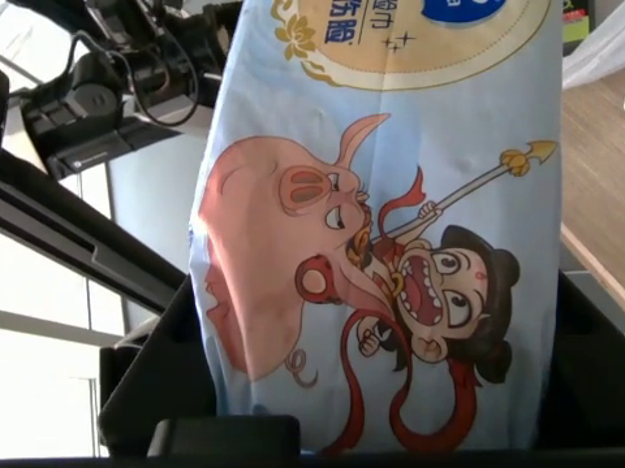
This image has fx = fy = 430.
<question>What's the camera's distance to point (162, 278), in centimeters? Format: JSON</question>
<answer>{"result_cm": 43.0}</answer>
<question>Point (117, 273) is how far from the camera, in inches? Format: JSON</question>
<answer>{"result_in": 15.7}</answer>
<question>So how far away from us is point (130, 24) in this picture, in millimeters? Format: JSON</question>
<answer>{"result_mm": 576}</answer>
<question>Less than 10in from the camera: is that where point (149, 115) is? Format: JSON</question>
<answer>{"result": false}</answer>
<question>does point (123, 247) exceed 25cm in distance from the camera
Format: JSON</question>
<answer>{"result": true}</answer>
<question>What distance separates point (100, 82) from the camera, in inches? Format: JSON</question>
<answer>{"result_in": 25.0}</answer>
